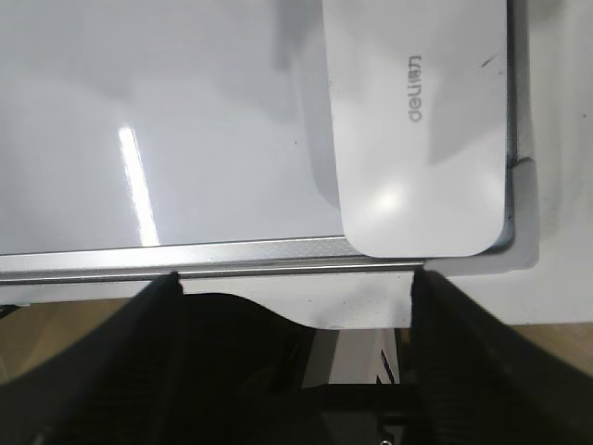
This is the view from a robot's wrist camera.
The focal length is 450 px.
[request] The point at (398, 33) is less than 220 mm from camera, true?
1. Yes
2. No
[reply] 1
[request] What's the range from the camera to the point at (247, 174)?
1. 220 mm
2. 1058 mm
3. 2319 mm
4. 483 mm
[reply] 1
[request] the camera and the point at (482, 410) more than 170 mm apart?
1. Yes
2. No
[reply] 2
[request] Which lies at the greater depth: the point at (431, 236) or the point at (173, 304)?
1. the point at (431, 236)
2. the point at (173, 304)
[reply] 1
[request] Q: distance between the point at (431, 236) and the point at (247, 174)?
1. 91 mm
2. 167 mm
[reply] 1
